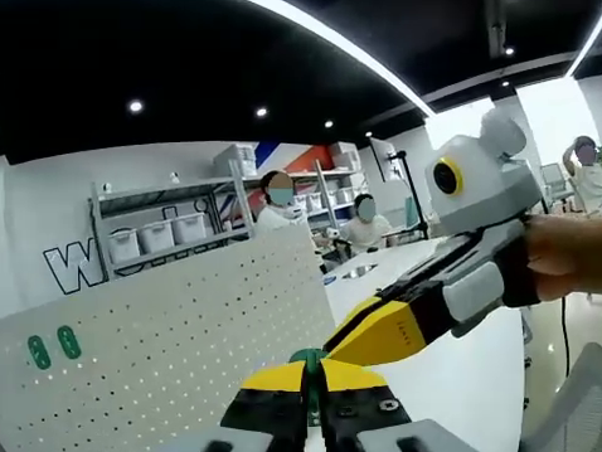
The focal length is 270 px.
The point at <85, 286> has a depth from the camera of 1.9 m.
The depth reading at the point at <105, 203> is 1.8 m.
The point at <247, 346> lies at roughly 0.4 m from the camera.
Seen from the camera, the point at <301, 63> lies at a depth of 2.9 m.
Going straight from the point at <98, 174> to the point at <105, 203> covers 0.7 m.
